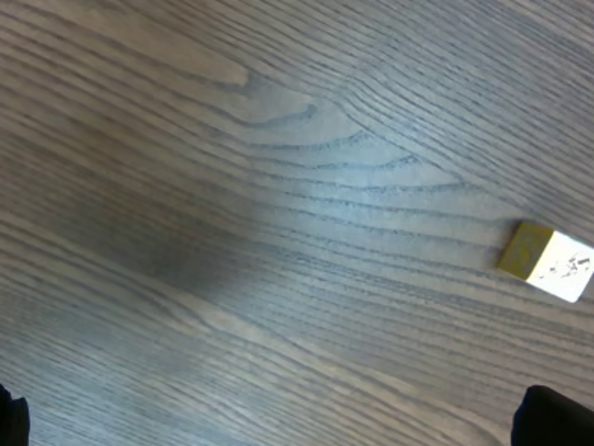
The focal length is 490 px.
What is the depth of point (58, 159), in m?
0.257
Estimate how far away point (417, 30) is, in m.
0.256
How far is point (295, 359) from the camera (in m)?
0.286
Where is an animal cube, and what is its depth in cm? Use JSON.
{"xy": [547, 259], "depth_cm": 25.0}
